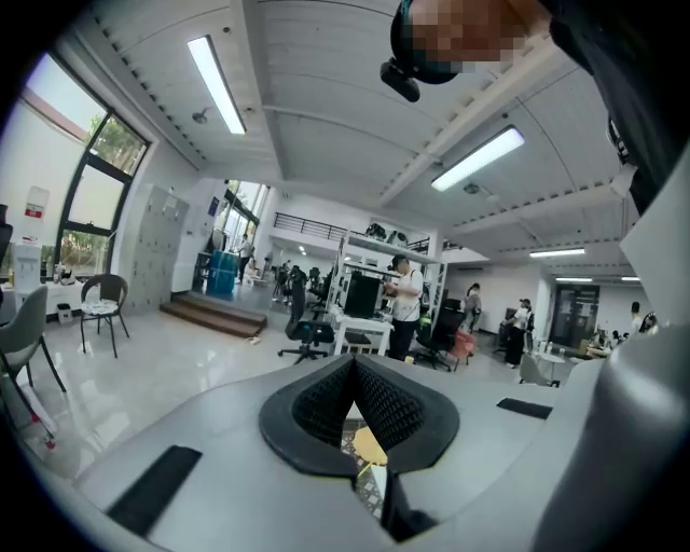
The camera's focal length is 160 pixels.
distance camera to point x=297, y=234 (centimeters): 515.4
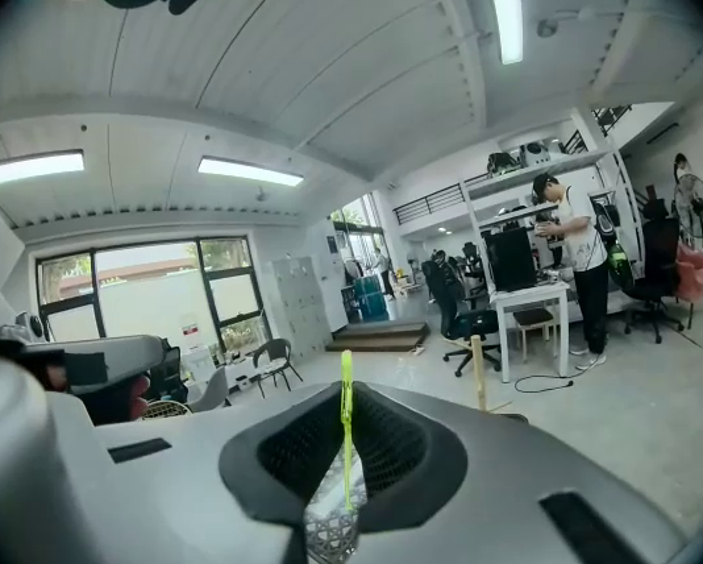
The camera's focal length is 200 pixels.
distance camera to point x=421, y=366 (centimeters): 214.7
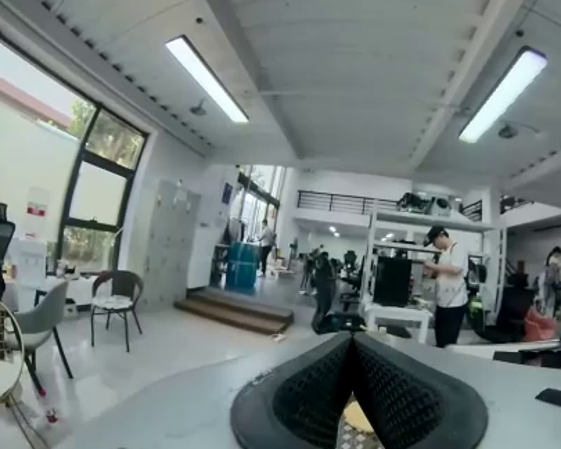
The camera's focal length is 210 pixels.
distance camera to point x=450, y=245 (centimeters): 165.8
